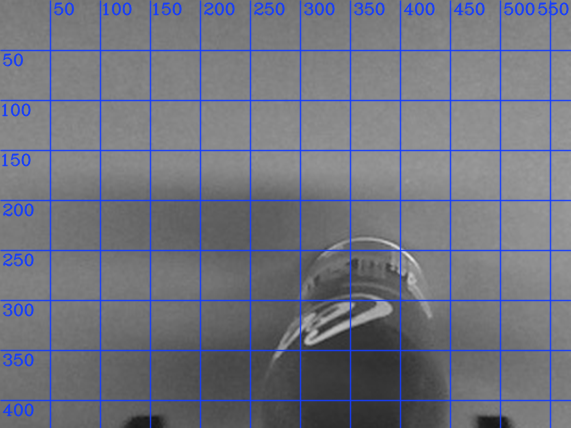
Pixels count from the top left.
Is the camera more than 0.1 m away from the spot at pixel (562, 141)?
Yes
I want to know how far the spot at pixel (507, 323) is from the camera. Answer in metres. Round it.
0.29 m
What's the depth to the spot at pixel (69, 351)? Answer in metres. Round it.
0.32 m
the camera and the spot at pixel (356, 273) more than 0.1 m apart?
Yes
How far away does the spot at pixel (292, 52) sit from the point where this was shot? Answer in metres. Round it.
0.28 m
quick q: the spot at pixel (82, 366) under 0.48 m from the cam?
Yes
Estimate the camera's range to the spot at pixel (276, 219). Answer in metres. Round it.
0.29 m
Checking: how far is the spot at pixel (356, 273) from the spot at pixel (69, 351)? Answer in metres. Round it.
0.14 m
